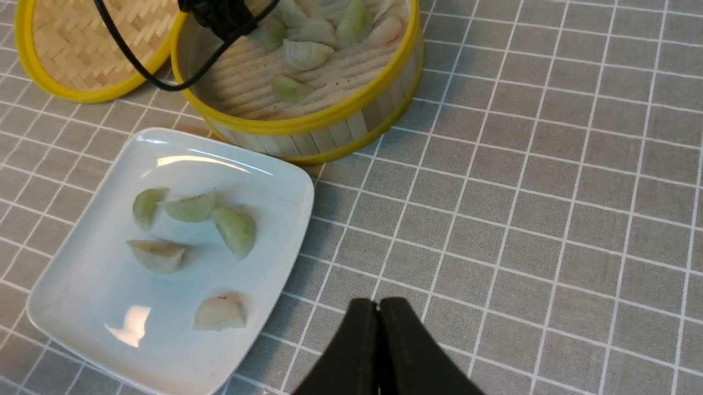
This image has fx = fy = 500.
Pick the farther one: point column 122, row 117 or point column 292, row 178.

point column 122, row 117

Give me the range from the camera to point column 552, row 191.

approx. 461 mm

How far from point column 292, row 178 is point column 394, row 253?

approx. 124 mm

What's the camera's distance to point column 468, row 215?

approx. 468 mm

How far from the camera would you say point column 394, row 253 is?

approx. 466 mm

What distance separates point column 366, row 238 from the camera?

approx. 479 mm

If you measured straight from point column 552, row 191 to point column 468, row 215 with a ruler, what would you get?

approx. 79 mm

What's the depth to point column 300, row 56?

approx. 534 mm

